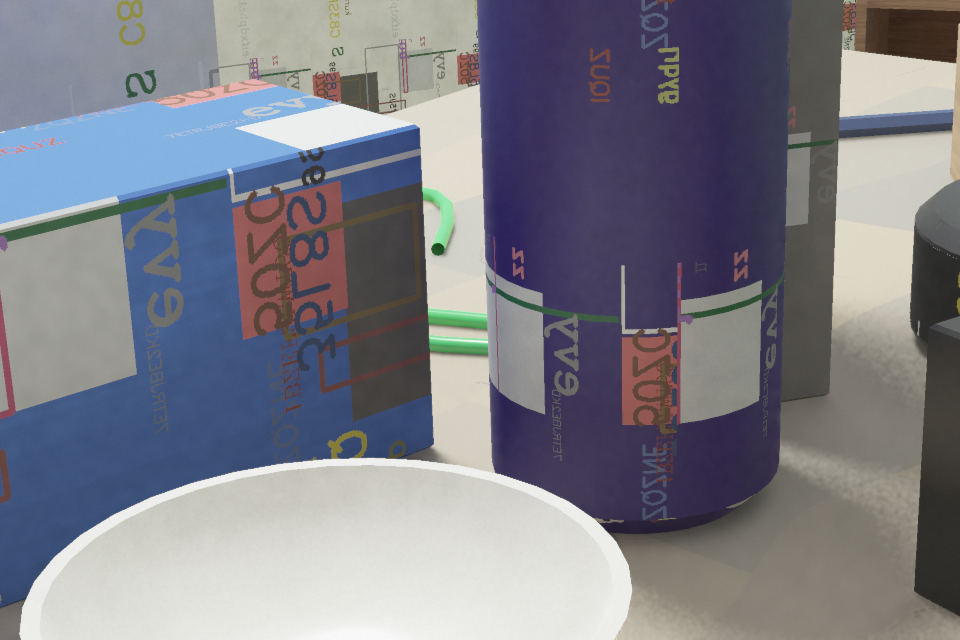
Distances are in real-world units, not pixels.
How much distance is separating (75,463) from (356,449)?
6.9 centimetres

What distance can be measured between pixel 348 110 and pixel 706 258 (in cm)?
9.5

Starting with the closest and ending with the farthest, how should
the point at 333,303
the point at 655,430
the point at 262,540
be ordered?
the point at 262,540, the point at 655,430, the point at 333,303

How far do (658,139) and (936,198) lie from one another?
14.7 cm

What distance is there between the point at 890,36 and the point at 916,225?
1.706 metres

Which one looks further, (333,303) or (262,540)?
(333,303)

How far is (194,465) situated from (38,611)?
8.4cm

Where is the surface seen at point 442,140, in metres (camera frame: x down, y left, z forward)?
(-0.064, 0.013, 0.667)

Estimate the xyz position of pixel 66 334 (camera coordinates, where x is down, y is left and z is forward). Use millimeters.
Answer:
(3, 78, 352)

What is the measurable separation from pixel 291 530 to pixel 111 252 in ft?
0.207

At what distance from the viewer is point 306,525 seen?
0.344m

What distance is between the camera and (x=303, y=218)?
381 mm

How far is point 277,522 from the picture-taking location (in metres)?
0.343

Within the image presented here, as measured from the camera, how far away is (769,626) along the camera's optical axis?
1.126ft

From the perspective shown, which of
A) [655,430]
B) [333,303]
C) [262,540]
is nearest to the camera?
[262,540]

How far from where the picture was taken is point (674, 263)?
353 mm

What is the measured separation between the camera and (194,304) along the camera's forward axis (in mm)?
369

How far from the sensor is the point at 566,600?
317mm

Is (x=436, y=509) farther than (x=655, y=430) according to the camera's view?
No

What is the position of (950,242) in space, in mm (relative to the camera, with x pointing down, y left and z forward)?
(-18, -111, 443)

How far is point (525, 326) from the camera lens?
0.368 m

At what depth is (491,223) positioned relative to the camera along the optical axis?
0.372 meters
